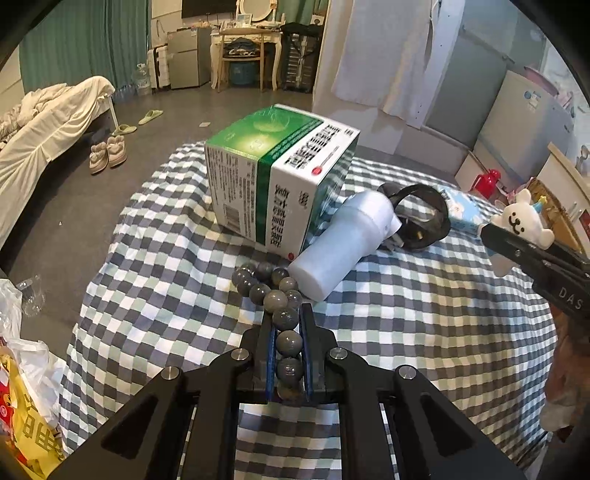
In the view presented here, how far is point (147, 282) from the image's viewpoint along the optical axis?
0.13 metres

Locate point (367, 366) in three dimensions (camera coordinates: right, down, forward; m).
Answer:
(0.028, 0.039, 0.069)

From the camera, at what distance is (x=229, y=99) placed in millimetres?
1690

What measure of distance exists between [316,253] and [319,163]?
5.5 cm

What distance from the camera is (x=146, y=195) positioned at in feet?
0.56

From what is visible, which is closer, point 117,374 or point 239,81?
point 117,374

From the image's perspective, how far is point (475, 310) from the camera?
15.3cm

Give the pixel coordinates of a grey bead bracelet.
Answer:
(275, 292)

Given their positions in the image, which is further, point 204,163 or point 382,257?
point 204,163

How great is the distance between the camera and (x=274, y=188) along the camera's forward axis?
0.390 ft

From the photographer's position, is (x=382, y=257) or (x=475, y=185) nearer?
(x=382, y=257)

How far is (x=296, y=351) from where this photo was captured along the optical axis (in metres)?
0.09

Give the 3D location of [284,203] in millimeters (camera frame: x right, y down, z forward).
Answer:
(-1, -28, 124)

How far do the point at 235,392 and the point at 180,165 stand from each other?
21.7cm

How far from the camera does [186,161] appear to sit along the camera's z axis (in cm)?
20.8

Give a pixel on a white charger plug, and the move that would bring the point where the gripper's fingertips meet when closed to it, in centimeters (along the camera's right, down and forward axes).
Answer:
(345, 241), offset (3.9, -4.2, 1.6)

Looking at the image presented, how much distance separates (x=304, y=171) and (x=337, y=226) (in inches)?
2.21

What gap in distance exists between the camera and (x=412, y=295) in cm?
15.8

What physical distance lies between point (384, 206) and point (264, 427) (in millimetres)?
168
